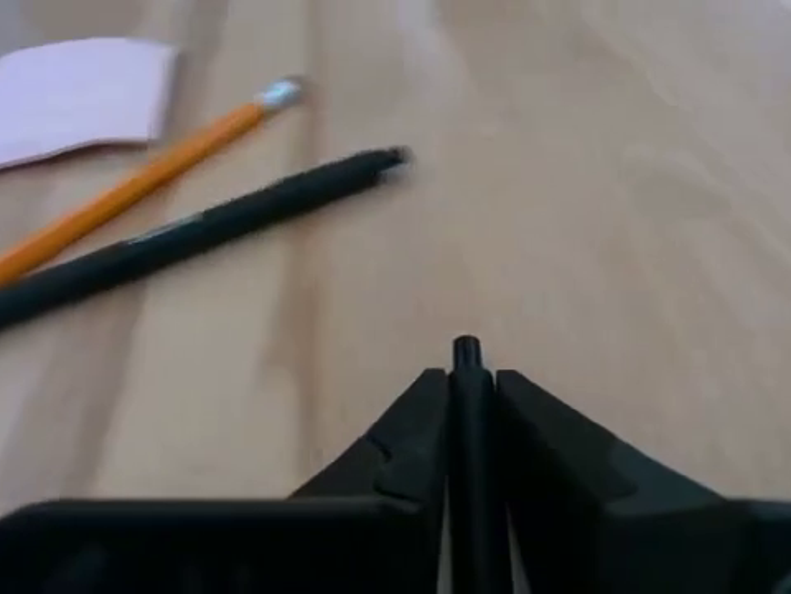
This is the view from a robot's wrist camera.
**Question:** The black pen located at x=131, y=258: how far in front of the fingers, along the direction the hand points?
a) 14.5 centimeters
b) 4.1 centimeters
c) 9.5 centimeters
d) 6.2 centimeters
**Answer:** b

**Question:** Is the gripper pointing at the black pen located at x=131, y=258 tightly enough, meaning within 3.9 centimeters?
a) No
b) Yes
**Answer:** a

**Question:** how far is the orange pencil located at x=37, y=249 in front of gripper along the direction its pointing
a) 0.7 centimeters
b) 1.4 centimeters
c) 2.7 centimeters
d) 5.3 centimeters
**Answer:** d

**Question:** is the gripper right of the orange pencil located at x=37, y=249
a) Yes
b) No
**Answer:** a

